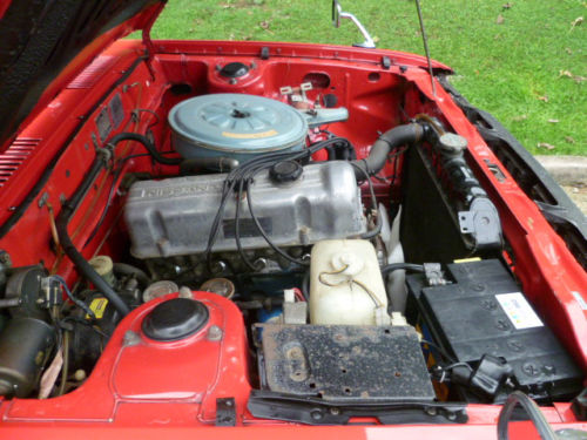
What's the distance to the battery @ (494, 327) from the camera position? 39.8 inches
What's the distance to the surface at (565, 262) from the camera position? 42.4 inches
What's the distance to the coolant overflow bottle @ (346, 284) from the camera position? 42.5 inches
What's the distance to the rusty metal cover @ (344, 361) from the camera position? 36.6 inches
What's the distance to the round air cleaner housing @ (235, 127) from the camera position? 52.3 inches
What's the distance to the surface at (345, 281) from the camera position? 42.6 inches
